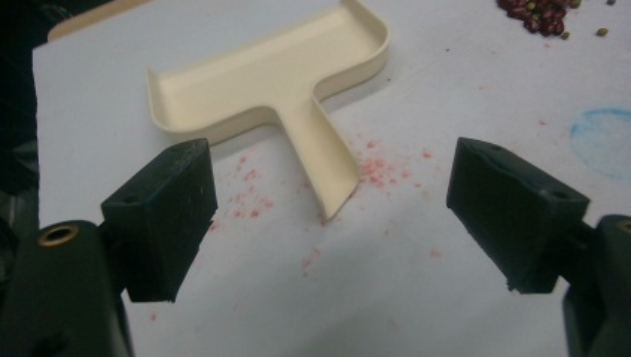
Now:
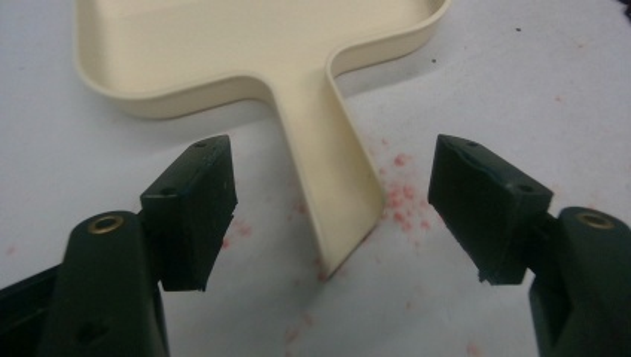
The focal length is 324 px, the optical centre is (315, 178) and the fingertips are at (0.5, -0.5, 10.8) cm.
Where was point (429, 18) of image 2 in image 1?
[378, 50]
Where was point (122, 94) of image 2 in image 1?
[180, 129]
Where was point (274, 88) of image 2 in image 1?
[279, 111]
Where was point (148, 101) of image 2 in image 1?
[198, 130]
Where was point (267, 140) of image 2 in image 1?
[278, 148]
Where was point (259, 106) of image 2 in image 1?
[272, 128]
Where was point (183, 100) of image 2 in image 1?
[221, 129]
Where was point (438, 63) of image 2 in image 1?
[392, 80]
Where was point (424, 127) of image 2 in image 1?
[386, 121]
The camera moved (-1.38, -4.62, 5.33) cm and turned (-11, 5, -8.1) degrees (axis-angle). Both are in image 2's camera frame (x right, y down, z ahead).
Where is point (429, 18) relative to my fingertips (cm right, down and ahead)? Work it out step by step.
Same point in image 1: (378, 50)
Lens distortion: small
With the camera's turn undone = (378, 50) rotated by (11, -5, 8.1) degrees = (377, -16)
Parallax in x = 377 − 429 = -52 px
Pixels from centre = 377 − 315 = 62 px
Depth = (focal length × move right − pixels from centre × move ahead) / parallax = (324 × (-1.38) − 62 × 5.33) / (-52) = (-447.12 − 330.46) / (-52) = -777.58 / (-52) = 15.0 cm
Right of the camera = (x − centre x) × depth / focal length = (429 − 315) × 15.0 / 324 = 5.3 cm
Down from the camera = (y − centre y) × depth / focal length = (18 − 178) × 15.0 / 324 = -7.4 cm
Offset = (right, down, depth) − fingertips = (5.3, -7.4, 15.0) − (0.5, -0.5, 10.8) = (4.8, -6.9, 4.2) cm
Would the fingertips close on that exact spot? no
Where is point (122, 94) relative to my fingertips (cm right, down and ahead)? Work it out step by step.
Same point in image 1: (180, 129)
Lens distortion: small
With the camera's turn undone = (180, 129) rotated by (11, -5, 8.1) degrees = (150, 36)
Parallax in y = 36 − 94 = -58 px
Pixels from centre = 36 − 178 = -142 px
Depth = (focal length × move down − pixels from centre × move ahead) / parallax = (324 × (-4.62) − (-142) × 5.33) / (-58) = (-1496.88 − (-756.86)) / (-58) = -740.02 / (-58) = 12.8 cm
Right of the camera = (x − centre x) × depth / focal length = (122 − 315) × 12.8 / 324 = -7.6 cm
Down from the camera = (y − centre y) × depth / focal length = (94 − 178) × 12.8 / 324 = -3.3 cm
Offset = (right, down, depth) − fingertips = (-7.6, -3.3, 12.8) − (0.5, -0.5, 10.8) = (-8.1, -2.8, 2.0) cm
Would the fingertips close on that exact spot? no
